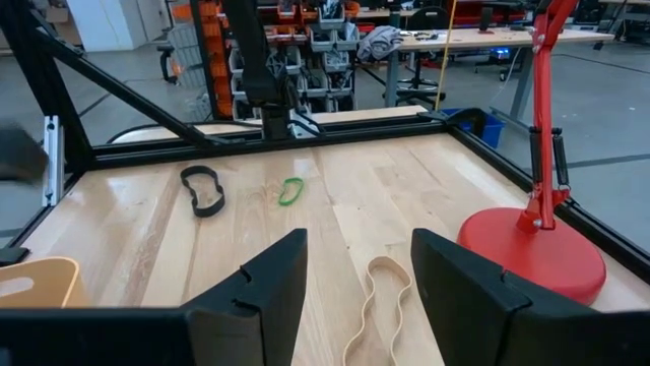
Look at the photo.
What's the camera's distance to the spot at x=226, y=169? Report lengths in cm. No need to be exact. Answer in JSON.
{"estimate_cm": 59}
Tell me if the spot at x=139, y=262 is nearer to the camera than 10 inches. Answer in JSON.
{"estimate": false}
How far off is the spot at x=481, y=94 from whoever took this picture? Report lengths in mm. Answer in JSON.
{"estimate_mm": 3449}
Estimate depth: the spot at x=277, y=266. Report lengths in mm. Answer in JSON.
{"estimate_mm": 76}
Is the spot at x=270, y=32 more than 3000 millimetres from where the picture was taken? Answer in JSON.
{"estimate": false}
